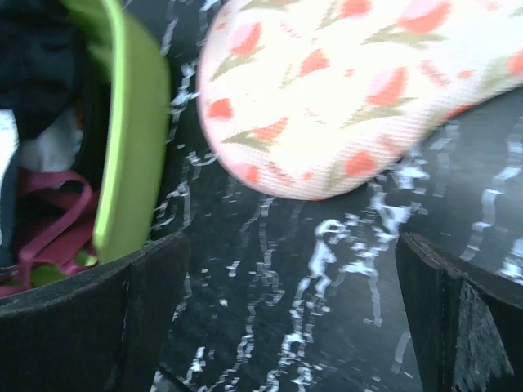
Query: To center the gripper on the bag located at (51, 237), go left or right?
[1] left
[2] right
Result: [1]
